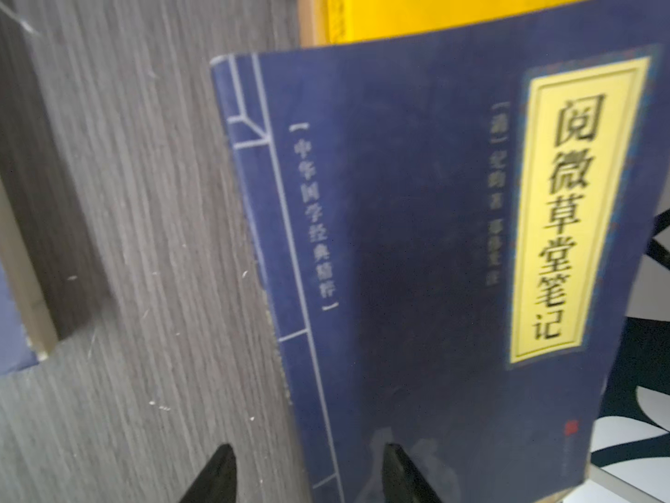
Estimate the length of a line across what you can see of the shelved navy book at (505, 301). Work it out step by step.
Physical span ≈ 18.4 cm
Opposite edges: (464, 27), (536, 500)
Span in the image = √((536 − 464)² + (500 − 27)²) = 478 px
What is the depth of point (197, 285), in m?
0.131
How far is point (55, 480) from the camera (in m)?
0.120
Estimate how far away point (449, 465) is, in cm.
12.4
